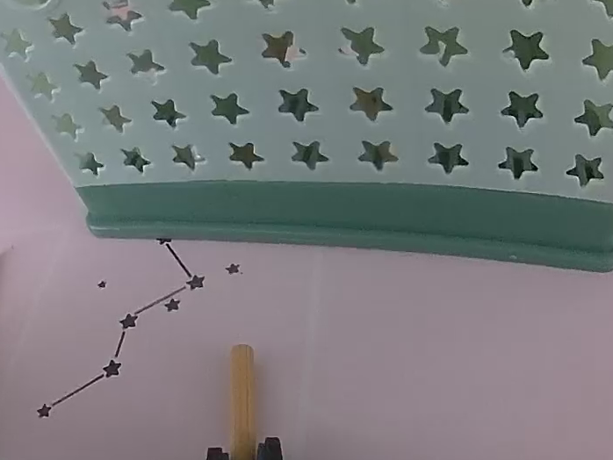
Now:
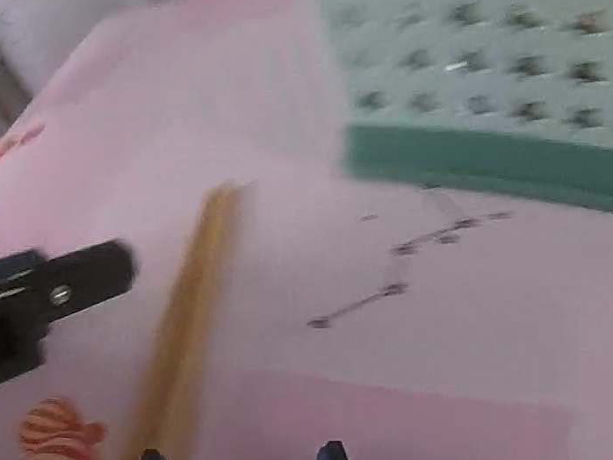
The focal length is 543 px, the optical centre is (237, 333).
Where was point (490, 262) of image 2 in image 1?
[217, 330]
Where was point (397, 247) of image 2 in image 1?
[123, 318]
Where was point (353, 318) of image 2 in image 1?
[75, 404]
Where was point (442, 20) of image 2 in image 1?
[125, 74]
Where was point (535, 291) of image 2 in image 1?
[261, 362]
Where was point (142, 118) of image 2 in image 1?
out of view
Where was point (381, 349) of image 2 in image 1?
[96, 440]
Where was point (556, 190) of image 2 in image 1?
[298, 234]
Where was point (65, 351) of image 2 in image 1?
out of view
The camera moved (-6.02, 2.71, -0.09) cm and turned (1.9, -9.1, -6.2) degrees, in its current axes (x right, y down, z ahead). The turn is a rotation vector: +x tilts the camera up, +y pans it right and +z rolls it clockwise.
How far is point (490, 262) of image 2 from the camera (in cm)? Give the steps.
In image 1: (217, 330)
Lens distortion: too large to triangulate
Depth by eye: about 15.5 cm
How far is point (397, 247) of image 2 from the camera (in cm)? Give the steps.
In image 1: (123, 318)
Lens distortion: too large to triangulate
Depth by eye: about 17.1 cm
